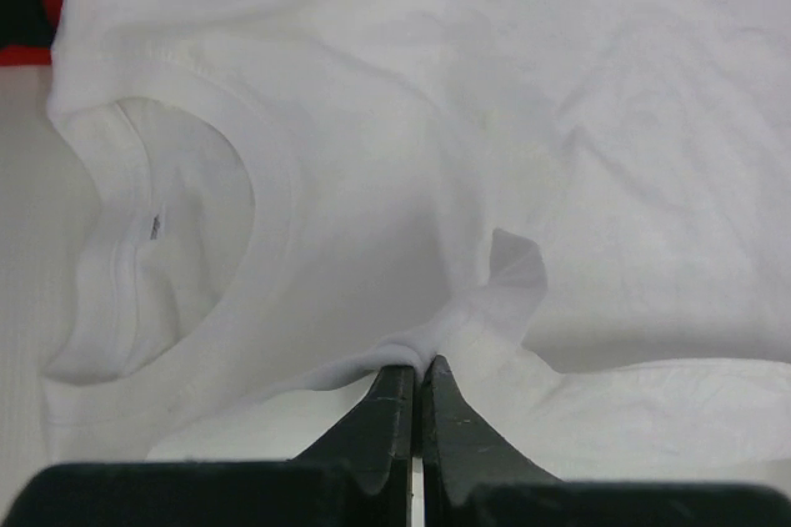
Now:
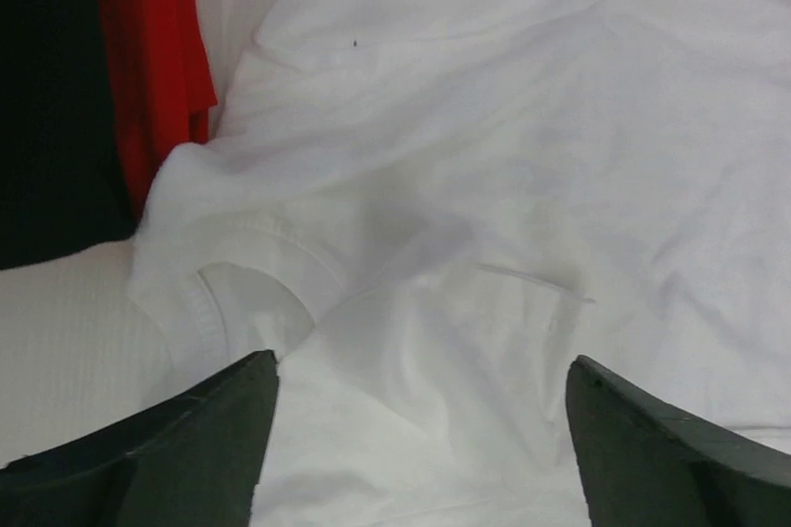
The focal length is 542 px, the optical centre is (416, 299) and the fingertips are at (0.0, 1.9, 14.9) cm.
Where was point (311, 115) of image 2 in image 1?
out of view
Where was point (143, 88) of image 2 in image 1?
out of view
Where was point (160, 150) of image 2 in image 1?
out of view
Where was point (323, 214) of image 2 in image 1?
[241, 56]
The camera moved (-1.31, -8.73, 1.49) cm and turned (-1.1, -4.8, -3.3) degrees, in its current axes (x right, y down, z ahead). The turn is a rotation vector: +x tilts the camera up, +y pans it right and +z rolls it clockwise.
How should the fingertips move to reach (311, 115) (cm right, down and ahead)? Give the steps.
Same point in image 1: out of view, so can't triangulate
Depth by eye ≈ 23.8 cm
Right of the camera = (x - centre x) · depth / focal length = (311 - 416) · 23.8 / 542 = -4.6 cm
Down from the camera = (y - centre y) · depth / focal length = (115 - 299) · 23.8 / 542 = -8.1 cm
From the fingertips = (right, down, depth) - fingertips = (-4.6, -8.1, 23.8) - (0.0, 1.9, 14.9) = (-4.6, -10.0, 8.9) cm
Between the fingers? no
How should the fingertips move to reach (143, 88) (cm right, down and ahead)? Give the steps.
Same point in image 1: out of view, so can't triangulate
Depth by eye ≈ 19.8 cm
Right of the camera ≈ -10.1 cm
Down from the camera ≈ -7.8 cm
From the fingertips = (right, down, depth) - fingertips = (-10.1, -7.8, 19.8) - (0.0, 1.9, 14.9) = (-10.1, -9.7, 4.9) cm
Between the fingers? no
